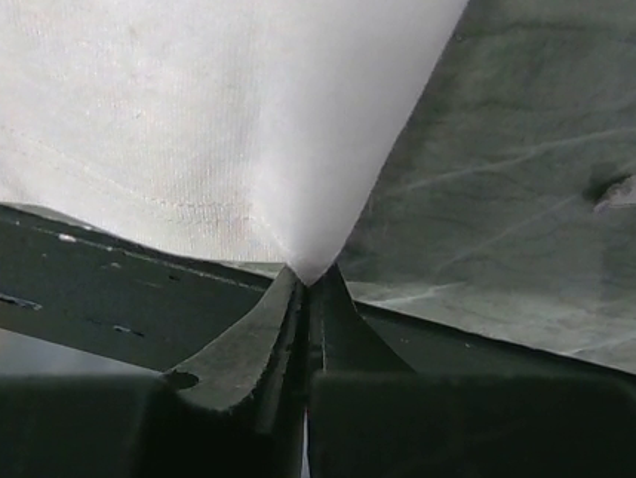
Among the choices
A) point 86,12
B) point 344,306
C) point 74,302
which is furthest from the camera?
point 74,302

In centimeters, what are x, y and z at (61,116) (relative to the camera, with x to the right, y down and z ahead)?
(-4.9, -2.3, 11.0)

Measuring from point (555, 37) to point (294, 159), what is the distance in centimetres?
4.8

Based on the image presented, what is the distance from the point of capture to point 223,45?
3.44 inches

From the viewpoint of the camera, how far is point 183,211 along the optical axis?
126 millimetres

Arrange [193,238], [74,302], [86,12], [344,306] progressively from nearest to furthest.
[86,12] < [344,306] < [193,238] < [74,302]

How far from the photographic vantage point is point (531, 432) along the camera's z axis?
32 millimetres

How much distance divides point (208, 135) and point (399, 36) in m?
0.042

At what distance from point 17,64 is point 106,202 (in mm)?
37

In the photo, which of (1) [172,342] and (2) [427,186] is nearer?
(2) [427,186]

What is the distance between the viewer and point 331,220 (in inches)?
4.67

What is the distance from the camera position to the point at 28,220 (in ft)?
0.564

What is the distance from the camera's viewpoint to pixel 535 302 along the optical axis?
0.139m

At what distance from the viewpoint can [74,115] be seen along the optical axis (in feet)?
0.358

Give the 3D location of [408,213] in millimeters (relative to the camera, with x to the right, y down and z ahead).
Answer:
(19, -5, 120)

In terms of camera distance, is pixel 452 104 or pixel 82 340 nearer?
pixel 452 104

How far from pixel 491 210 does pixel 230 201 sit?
5.3 centimetres

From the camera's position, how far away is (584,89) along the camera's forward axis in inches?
3.20

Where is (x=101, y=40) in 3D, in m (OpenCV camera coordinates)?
(-0.035, -0.032, 0.092)

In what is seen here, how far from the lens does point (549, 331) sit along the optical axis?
0.150m

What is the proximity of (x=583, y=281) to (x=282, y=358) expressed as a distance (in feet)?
0.242

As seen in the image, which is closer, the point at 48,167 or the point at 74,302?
the point at 48,167

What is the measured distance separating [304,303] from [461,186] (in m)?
0.037
